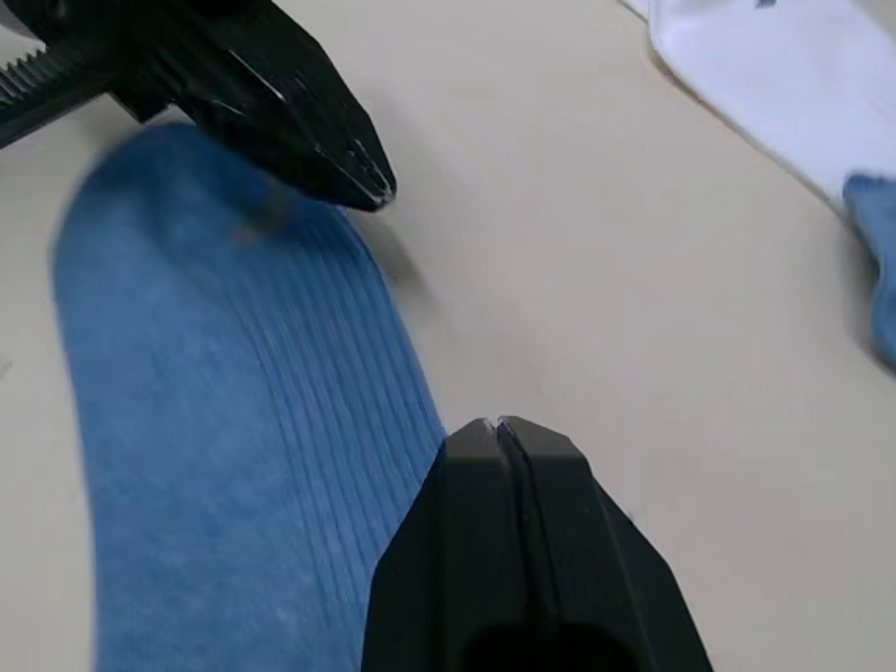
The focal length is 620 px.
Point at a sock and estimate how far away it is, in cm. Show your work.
Pixel: (261, 427)
Edge pixels: (83, 453), (440, 425)
Size in pixels = sqrt((440 - 83)^2 + (453 - 425)^2) = 358 px
Actual size: about 8.0 cm
Depth = focal length * actual size / size in pixels = 620 * 8.0 / 358 = 13.9 cm
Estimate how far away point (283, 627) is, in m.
0.112
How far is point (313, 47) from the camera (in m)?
0.147
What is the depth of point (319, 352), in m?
0.149
